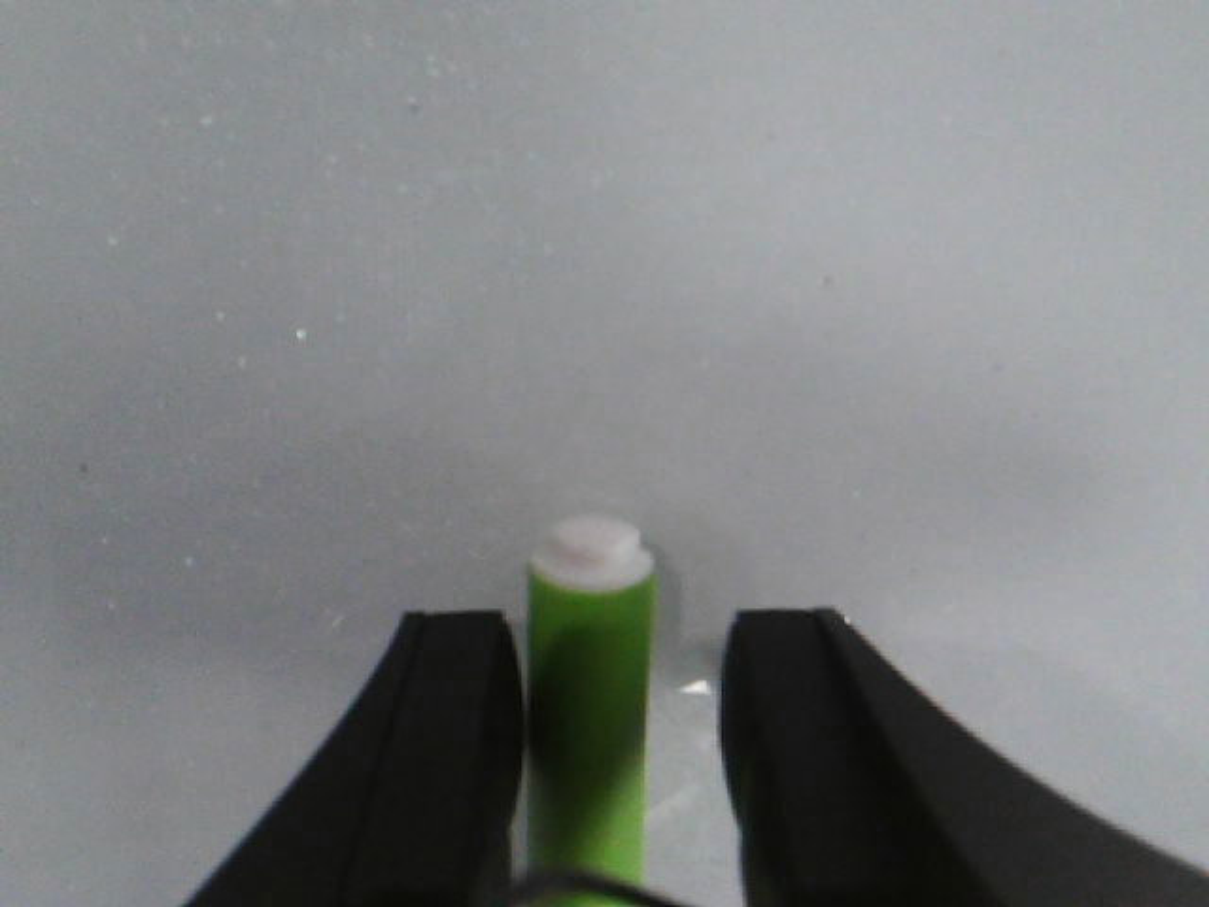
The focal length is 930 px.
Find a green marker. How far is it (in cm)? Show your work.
Pixel: (594, 567)
Opposite edges: (592, 516), (592, 872)
Size in pixels = 872 - 516 = 356 px
Actual size ≈ 4.6 cm
Depth = focal length × actual size / size in pixels = 930 × 4.6 / 356 = 12.0 cm
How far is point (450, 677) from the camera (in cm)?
9.6
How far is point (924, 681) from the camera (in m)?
0.124
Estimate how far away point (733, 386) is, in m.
0.116
